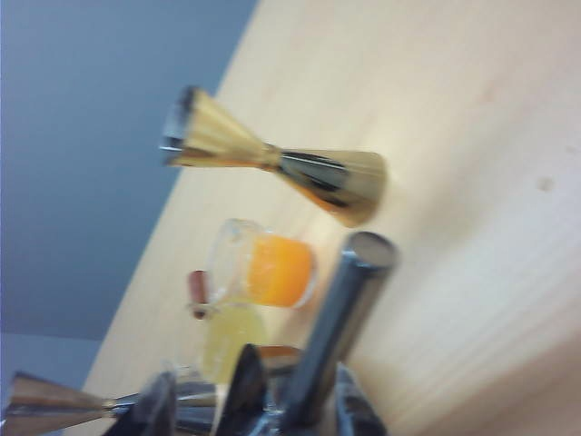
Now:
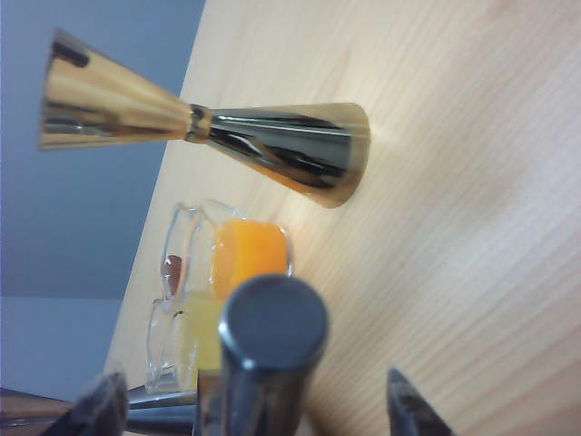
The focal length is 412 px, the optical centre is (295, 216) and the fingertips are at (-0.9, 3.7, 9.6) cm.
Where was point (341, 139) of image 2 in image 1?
[366, 176]
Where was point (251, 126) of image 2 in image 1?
[305, 162]
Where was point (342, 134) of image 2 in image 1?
[366, 173]
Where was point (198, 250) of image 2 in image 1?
[238, 261]
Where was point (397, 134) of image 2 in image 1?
[408, 175]
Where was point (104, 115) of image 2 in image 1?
[215, 149]
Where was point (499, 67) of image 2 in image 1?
[485, 135]
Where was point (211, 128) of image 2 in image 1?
[278, 161]
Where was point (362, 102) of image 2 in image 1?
[382, 152]
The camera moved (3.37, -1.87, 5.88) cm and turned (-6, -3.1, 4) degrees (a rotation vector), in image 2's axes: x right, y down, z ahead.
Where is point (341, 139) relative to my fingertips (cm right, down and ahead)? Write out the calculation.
Same point in image 1: (366, 176)
Lens distortion: small
Corrected for the turn = (366, 176) rotated by (6, 3.1, -4) degrees = (386, 125)
Disparity in x = 386 - 341 = 45 px
Pixels from centre = 386 - 295 = 91 px
Depth = (focal length * move right - pixels from centre * move ahead) / disparity = (412 * 3.37 - 91 * 5.88) / 45 = (1388.44 - 535.08) / 45 = 853.36 / 45 = 19.0 cm
Right of the camera = (x - centre x) * depth / focal length = (341 - 295) * 19.0 / 412 = 2.1 cm
Down from the camera = (y - centre y) * depth / focal length = (139 - 216) * 19.0 / 412 = -3.6 cm
Offset = (right, down, depth) - fingertips = (2.1, -3.6, 19.0) - (-0.9, 3.7, 9.6) = (3.0, -7.3, 9.4) cm
Between the fingers? no
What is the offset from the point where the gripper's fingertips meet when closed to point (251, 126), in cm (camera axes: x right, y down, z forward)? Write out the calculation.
Same point in image 1: (305, 162)
Lens distortion: small
Corrected for the turn = (305, 162) rotated by (6, 3.1, -4) degrees = (322, 116)
Disparity in x = 322 - 251 = 71 px
Pixels from centre = 322 - 295 = 27 px
Depth = (focal length * move right - pixels from centre * move ahead) / disparity = (412 * 3.37 - 27 * 5.88) / 71 = (1388.44 - 158.76) / 71 = 1229.68 / 71 = 17.3 cm
Right of the camera = (x - centre x) * depth / focal length = (251 - 295) * 17.3 / 412 = -1.8 cm
Down from the camera = (y - centre y) * depth / focal length = (126 - 216) * 17.3 / 412 = -3.8 cm
Offset = (right, down, depth) - fingertips = (-1.8, -3.8, 17.3) - (-0.9, 3.7, 9.6) = (-0.9, -7.5, 7.7) cm
Between the fingers? no
